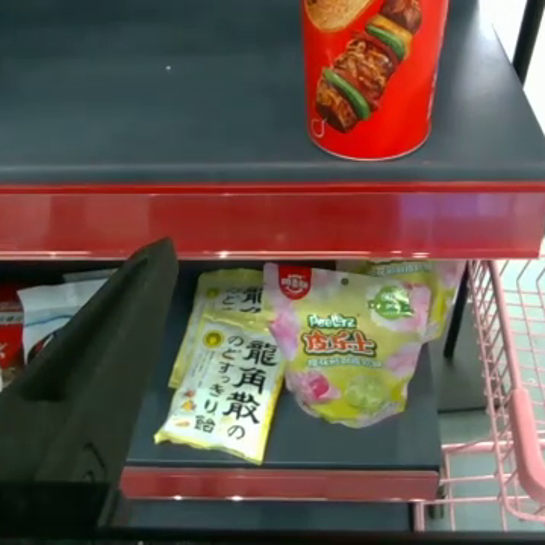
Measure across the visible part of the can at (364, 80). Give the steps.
Real span ≈ 5.9 cm
Endpoints: (306, 80), (435, 80)
Span in the image = 435 − 306 = 129 px
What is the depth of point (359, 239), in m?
0.25
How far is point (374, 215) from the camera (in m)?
0.25
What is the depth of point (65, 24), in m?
0.39
